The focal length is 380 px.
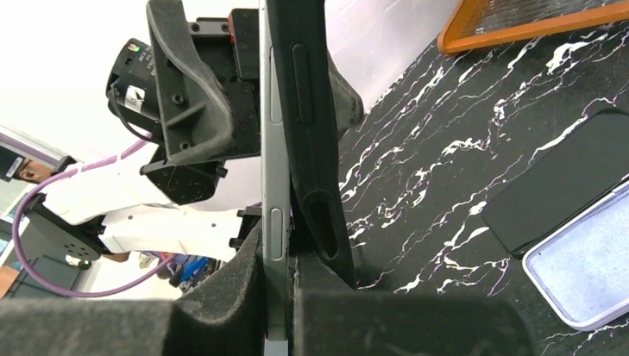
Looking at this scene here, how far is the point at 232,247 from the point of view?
1.547ft

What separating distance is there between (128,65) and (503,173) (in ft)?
1.215

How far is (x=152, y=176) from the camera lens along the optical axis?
14.23 inches

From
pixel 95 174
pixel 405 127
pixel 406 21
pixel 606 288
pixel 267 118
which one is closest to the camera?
pixel 267 118

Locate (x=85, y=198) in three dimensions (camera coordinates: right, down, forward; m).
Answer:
(-0.270, 0.024, 0.428)

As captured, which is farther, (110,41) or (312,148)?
(110,41)

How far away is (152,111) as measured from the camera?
303 millimetres

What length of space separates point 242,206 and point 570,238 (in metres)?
0.632

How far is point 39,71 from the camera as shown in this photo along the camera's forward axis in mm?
608

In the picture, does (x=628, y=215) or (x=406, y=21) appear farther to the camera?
(x=406, y=21)

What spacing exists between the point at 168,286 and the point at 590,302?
1050 mm

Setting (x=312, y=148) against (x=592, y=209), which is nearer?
(x=312, y=148)

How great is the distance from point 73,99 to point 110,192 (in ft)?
1.095

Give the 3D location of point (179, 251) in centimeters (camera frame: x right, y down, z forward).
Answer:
(-18.5, 10.0, 49.8)

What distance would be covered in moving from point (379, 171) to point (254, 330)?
0.517 m

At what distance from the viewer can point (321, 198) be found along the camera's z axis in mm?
104

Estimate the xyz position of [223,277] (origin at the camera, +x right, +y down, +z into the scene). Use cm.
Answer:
(-2.2, 2.4, 8.9)

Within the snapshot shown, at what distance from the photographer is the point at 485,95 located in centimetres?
48.2

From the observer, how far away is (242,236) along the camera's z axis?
474mm

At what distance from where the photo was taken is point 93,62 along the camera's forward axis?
613 mm

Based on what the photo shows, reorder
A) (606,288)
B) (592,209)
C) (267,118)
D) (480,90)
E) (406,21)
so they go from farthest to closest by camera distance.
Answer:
(406,21) → (480,90) → (592,209) → (606,288) → (267,118)

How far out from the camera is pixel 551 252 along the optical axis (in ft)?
1.036

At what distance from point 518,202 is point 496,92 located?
170 millimetres
